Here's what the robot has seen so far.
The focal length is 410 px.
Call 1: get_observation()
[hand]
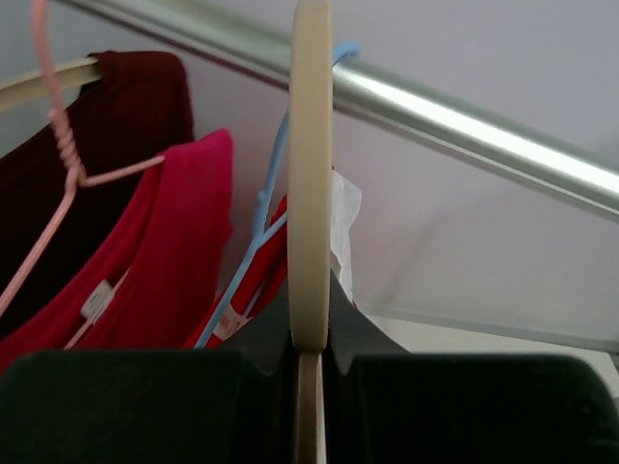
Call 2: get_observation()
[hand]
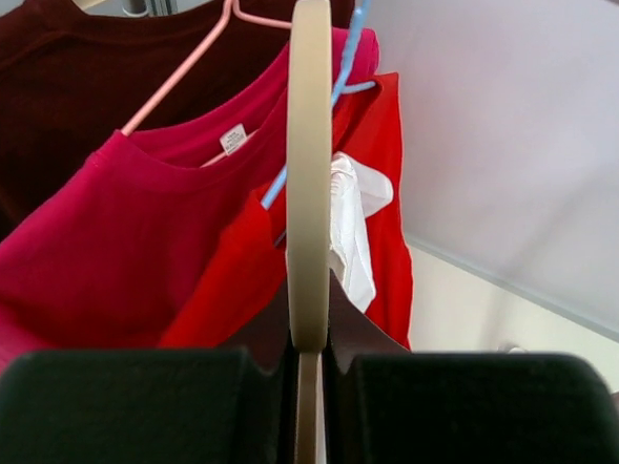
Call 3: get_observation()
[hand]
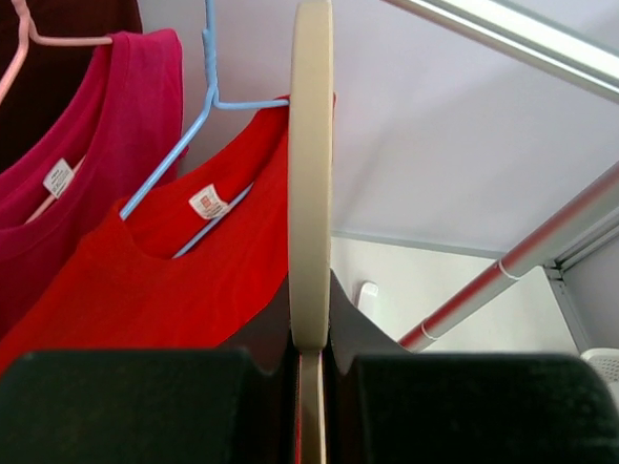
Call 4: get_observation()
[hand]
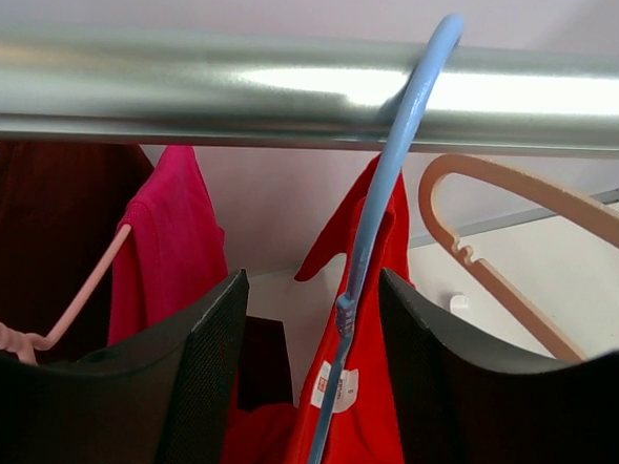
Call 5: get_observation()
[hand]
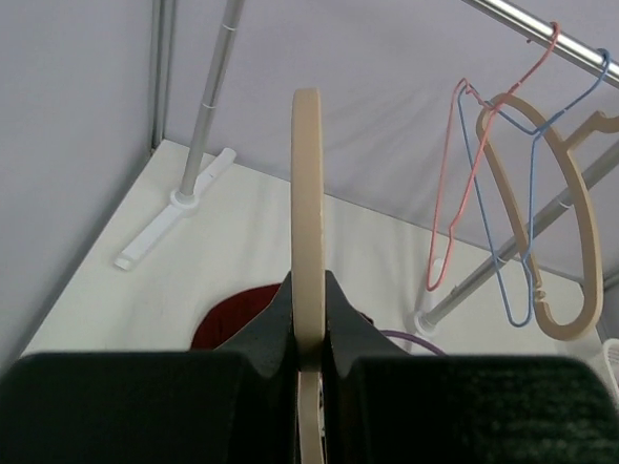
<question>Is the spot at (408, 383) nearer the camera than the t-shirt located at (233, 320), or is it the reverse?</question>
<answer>the spot at (408, 383)</answer>
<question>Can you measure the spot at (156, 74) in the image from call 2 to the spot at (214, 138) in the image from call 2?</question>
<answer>7.5 centimetres</answer>
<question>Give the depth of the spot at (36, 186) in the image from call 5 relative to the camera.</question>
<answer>49.8 centimetres</answer>
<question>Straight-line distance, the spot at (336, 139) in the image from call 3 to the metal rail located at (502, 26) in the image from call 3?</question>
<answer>43.9 centimetres</answer>
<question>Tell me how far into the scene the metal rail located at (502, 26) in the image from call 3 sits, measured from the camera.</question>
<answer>17.4 centimetres</answer>
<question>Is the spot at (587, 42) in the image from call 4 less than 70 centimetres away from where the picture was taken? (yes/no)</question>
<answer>yes</answer>
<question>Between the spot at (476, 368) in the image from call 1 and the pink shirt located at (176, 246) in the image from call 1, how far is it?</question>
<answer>33.4 centimetres</answer>
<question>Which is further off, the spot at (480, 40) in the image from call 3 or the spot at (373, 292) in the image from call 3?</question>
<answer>the spot at (373, 292) in the image from call 3</answer>
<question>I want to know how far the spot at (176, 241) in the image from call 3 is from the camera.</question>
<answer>29.2 centimetres</answer>
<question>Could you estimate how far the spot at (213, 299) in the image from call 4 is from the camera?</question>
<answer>11.1 centimetres</answer>
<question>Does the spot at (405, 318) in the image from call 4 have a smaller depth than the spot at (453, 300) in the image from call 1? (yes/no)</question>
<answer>yes</answer>
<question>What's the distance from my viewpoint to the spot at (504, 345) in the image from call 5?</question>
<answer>84.7 centimetres</answer>
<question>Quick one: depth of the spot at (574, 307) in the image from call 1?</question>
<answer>73.7 centimetres</answer>
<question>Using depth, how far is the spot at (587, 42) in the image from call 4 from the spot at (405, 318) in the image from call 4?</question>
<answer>50.3 centimetres</answer>
